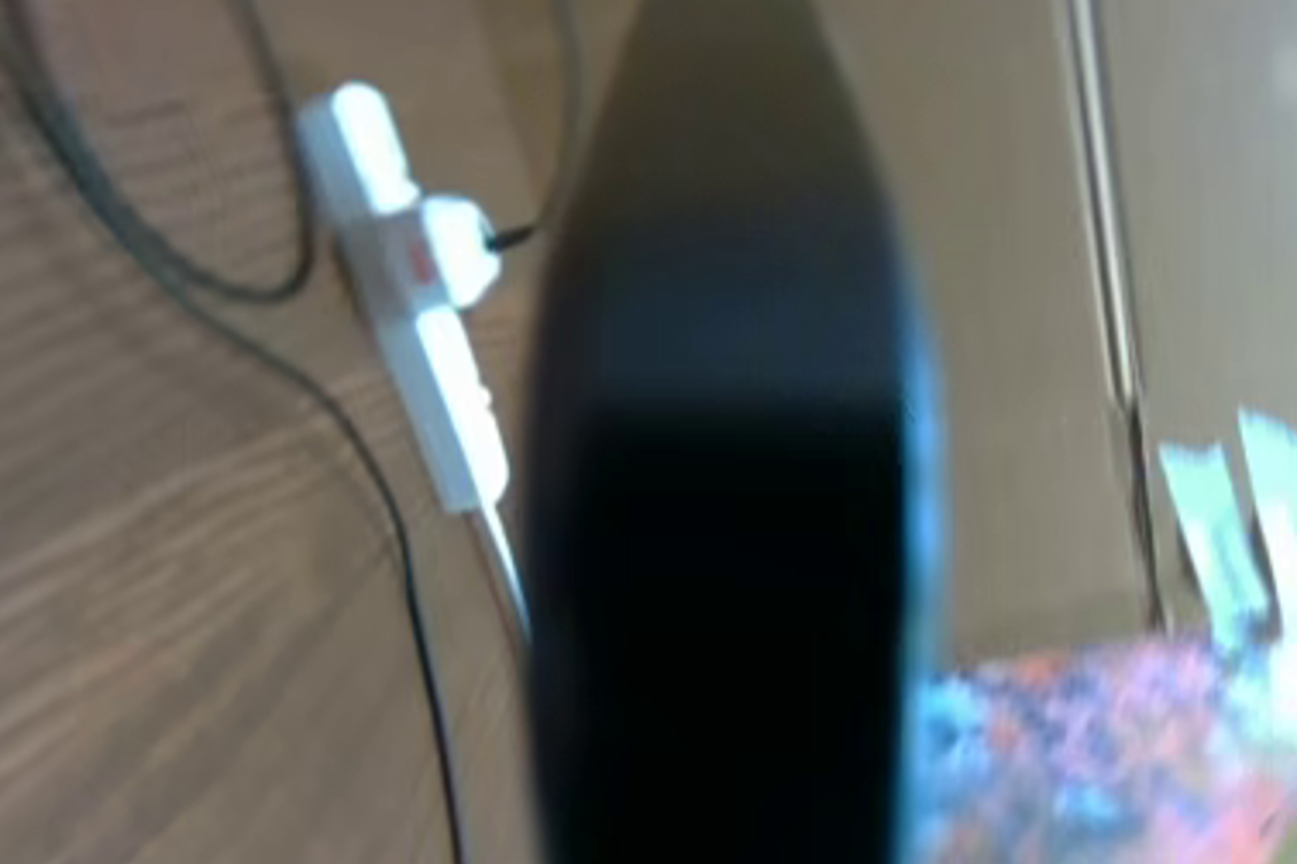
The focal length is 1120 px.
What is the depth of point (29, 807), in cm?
28.3
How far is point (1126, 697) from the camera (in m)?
1.07
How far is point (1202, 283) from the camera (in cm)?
91.4
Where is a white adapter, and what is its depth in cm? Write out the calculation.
Location: (417, 256)
Edges: (351, 83), (508, 472)
Apparent span = √((508 − 351)² + (472 − 83)²) = 419 px
True span ≈ 20.1 cm
Distance = focal length × true span / apparent span = 1120 × 20.1 / 419 = 53.7 cm
